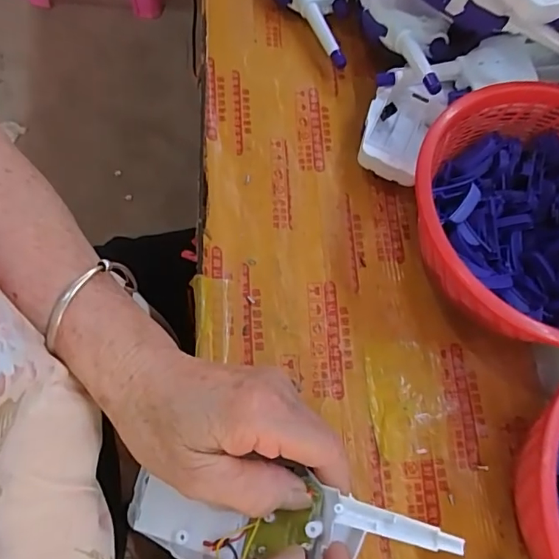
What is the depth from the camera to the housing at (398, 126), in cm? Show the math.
Edges: (419, 79), (378, 176)
Physical size parallel to the image plane: about 8.0 cm
Apparent size = sqrt((419 - 378)^2 + (176 - 79)^2) = 105 px
Focal length: about 480 px
Depth = focal length * physical size / apparent size = 480 * 8.0 / 105 = 36.6 cm
